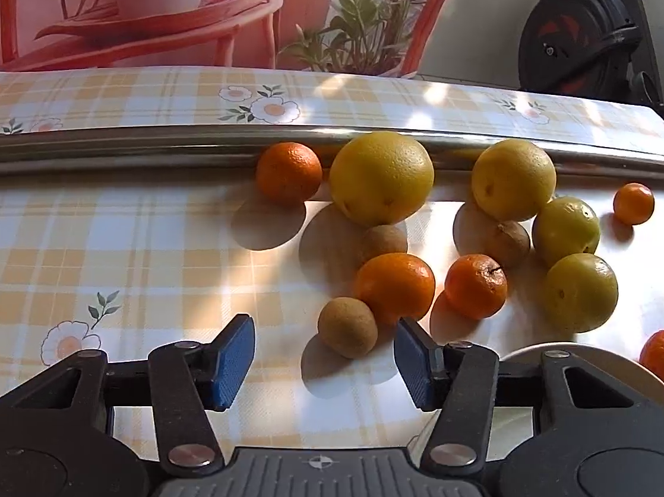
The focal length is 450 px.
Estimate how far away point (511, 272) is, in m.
0.256
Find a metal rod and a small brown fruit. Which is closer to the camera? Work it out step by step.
Metal rod: at (206, 143), depth ~ 25.9 cm
Small brown fruit: at (345, 322), depth ~ 19.2 cm
Compare the depths: 19.2 < 25.9
Closer: small brown fruit
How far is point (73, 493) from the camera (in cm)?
4.6
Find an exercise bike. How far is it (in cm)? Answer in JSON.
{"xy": [585, 41], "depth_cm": 102.7}
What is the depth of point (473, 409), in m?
0.073
